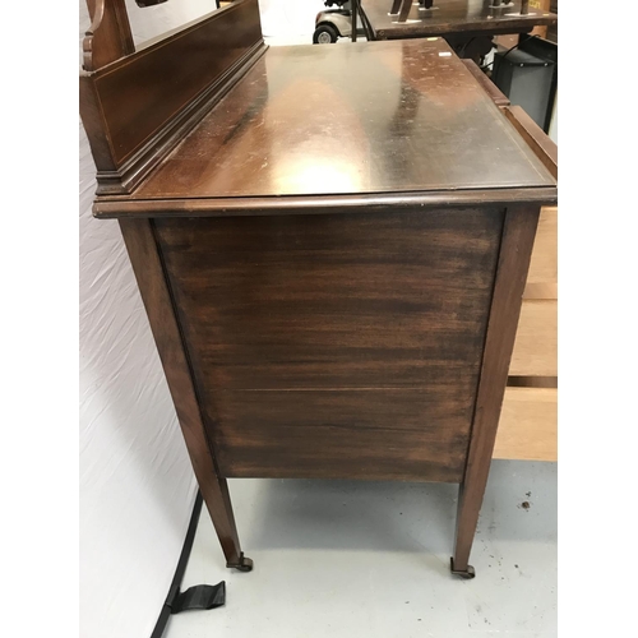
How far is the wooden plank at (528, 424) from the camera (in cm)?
92.6
